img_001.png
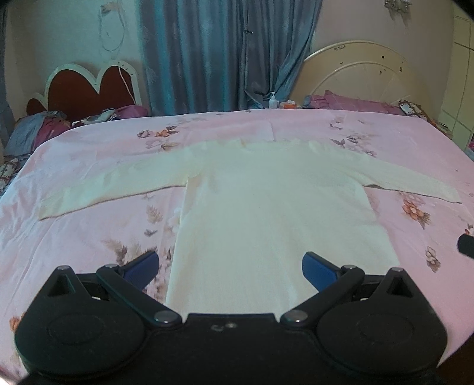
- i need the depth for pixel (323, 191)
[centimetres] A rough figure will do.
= 42
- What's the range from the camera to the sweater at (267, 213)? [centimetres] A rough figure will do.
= 39
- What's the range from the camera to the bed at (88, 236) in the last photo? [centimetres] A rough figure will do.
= 34
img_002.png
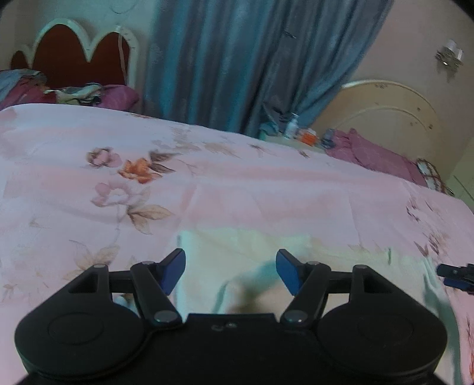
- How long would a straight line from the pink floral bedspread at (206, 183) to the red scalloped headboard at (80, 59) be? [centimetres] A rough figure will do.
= 164
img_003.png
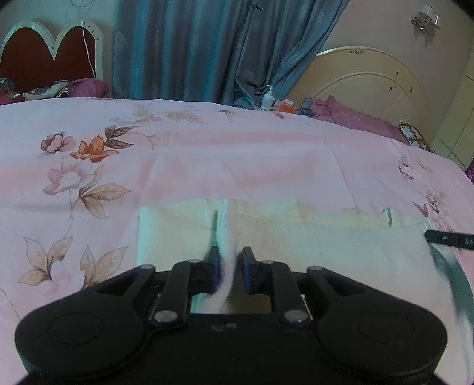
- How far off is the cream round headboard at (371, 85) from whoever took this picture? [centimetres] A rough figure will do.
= 132
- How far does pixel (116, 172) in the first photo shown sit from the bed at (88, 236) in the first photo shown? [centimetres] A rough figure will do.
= 21
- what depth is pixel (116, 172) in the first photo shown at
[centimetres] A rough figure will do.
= 50
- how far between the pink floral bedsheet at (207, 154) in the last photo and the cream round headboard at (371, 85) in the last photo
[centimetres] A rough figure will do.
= 178
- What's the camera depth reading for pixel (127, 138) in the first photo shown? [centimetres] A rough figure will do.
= 60
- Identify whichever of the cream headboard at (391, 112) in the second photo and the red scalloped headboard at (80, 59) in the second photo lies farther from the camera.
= cream headboard
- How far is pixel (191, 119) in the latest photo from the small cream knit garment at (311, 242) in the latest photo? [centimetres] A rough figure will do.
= 23
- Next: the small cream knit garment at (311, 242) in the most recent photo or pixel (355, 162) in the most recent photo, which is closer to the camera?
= small cream knit garment at (311, 242) in the most recent photo
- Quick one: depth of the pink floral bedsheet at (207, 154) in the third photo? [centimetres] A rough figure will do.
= 25
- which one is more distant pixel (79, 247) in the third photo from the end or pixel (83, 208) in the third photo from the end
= pixel (83, 208) in the third photo from the end
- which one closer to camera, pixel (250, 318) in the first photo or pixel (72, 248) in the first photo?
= pixel (250, 318) in the first photo
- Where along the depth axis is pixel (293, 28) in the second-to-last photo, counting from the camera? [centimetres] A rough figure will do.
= 100
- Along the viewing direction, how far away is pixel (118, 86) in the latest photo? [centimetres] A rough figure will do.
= 116
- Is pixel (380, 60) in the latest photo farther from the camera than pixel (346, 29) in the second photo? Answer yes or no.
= Yes.
